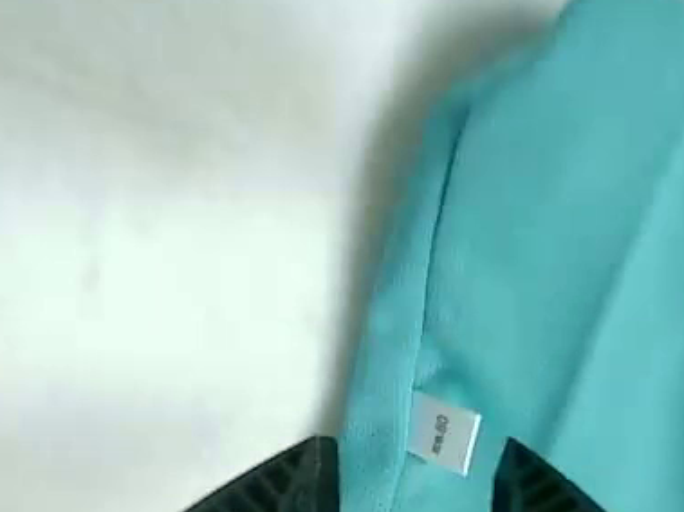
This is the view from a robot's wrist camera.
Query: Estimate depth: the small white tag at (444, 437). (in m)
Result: 0.168 m, roughly.
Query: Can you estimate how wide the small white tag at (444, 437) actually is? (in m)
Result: Around 0.014 m across.
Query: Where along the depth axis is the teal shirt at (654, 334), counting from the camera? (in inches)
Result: Estimated at 6.3 in.
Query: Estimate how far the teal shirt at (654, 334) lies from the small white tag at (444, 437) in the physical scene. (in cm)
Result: Roughly 4.6 cm.
